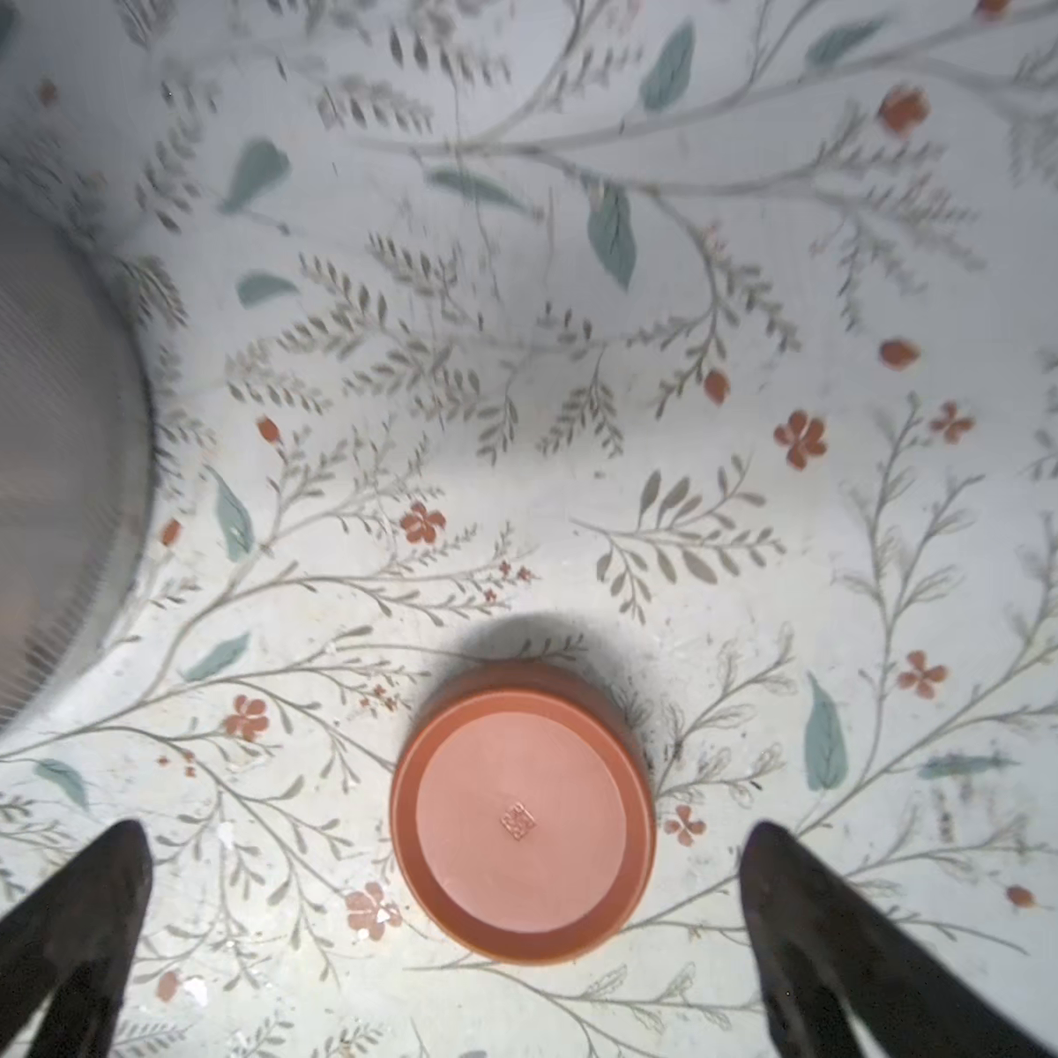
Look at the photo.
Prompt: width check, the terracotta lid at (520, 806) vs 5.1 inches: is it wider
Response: Nope.

